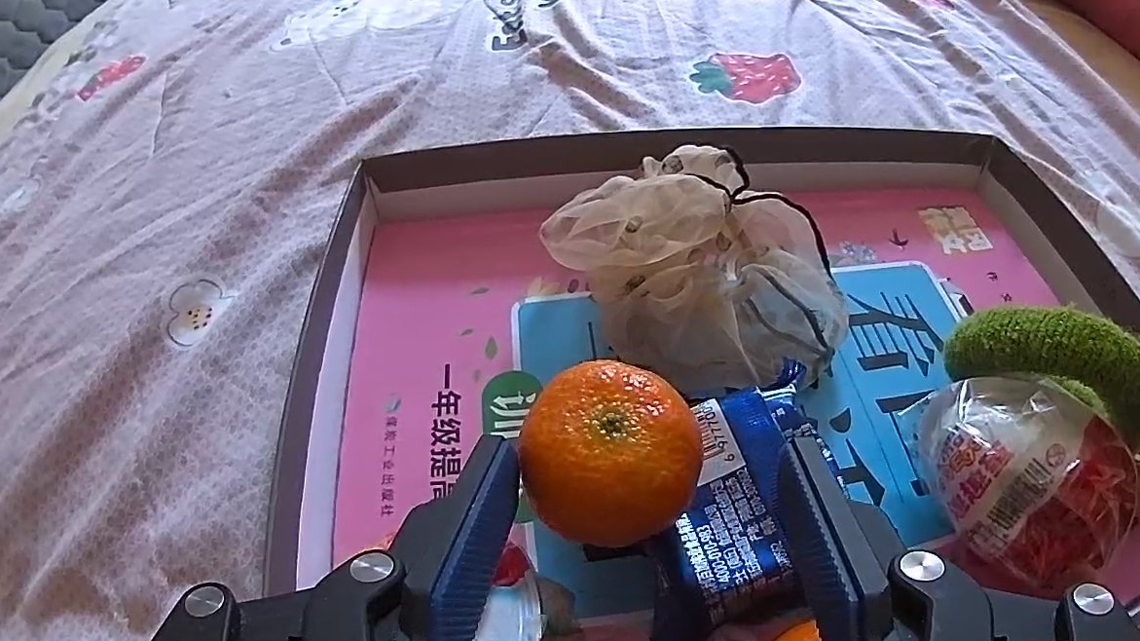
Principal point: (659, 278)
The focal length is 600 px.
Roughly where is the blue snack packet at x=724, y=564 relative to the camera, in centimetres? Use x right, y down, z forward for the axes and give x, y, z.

(1.6, 6.1, 12.6)

